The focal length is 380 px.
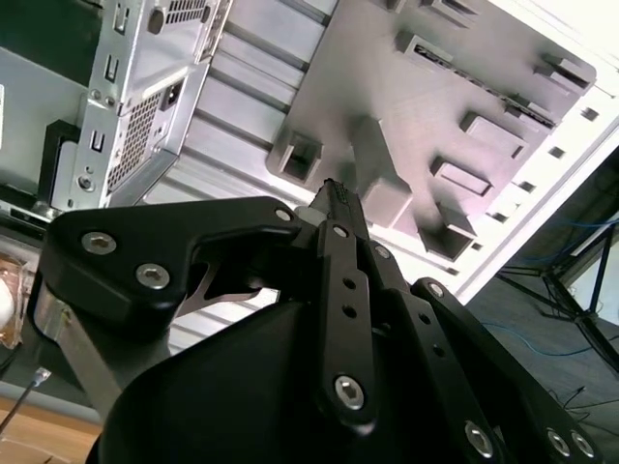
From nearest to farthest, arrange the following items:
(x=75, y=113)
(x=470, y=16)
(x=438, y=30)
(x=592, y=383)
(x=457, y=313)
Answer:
(x=457, y=313) → (x=75, y=113) → (x=470, y=16) → (x=438, y=30) → (x=592, y=383)

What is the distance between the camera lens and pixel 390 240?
412mm

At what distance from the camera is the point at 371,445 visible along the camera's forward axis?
65 mm

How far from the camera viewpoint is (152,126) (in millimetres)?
292

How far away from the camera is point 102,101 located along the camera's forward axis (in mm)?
177

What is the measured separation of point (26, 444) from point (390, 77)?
1.082 meters

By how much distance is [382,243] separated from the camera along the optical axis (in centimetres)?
41.6

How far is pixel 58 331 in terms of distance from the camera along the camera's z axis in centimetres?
7.9

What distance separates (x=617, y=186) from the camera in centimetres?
119.2

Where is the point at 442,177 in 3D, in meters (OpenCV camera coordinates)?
(0.123, -0.047, 0.351)

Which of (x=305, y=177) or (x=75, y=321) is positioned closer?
(x=75, y=321)

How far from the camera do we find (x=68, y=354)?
0.254 feet

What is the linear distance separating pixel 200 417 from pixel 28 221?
220 mm

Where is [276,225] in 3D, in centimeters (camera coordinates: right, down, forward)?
(-0.9, -0.1, 11.0)

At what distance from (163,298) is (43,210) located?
0.625 ft

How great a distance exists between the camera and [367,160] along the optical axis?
0.276 meters

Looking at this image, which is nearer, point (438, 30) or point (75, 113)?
point (75, 113)

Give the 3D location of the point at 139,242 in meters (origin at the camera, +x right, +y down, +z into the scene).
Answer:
(-0.036, 0.003, 0.082)

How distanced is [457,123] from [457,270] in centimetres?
17.1

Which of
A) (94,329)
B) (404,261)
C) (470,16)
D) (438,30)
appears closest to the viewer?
(94,329)

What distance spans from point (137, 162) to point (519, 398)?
11.51 inches

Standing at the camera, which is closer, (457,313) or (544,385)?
(457,313)

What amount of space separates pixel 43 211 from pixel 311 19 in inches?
9.36
